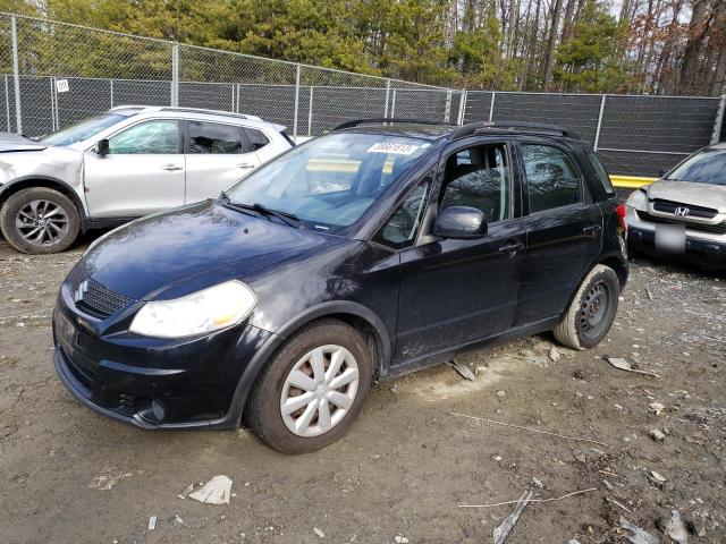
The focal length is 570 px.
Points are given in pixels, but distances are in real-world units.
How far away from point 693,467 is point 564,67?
110ft

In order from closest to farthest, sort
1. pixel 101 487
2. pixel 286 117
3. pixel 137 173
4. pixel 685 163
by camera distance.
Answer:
1. pixel 101 487
2. pixel 137 173
3. pixel 685 163
4. pixel 286 117

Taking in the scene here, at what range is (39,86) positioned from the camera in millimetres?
15820

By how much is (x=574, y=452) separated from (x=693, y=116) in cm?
1326

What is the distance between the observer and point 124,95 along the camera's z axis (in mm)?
16719

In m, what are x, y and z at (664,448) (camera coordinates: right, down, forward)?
(1.73, 1.01, 3.24)

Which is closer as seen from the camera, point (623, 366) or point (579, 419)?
point (579, 419)

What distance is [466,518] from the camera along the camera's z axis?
2562mm

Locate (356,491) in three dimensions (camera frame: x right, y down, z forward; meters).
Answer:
(-0.03, 1.04, 2.69)

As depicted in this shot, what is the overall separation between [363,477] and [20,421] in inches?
74.4

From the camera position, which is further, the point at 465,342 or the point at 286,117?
the point at 286,117

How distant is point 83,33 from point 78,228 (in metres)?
9.07

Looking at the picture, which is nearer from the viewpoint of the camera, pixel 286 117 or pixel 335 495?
pixel 335 495

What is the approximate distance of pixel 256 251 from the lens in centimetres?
282

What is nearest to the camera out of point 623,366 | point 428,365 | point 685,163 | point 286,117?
point 428,365

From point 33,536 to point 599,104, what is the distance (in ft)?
49.5

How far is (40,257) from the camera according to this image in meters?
6.23

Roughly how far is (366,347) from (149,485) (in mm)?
1237

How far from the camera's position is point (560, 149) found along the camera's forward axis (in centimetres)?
417

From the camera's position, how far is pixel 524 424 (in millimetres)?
3416

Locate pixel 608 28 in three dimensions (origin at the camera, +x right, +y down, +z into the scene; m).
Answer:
(13.20, -13.08, 30.39)

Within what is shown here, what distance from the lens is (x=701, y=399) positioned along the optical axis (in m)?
3.89

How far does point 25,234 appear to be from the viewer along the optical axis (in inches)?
247
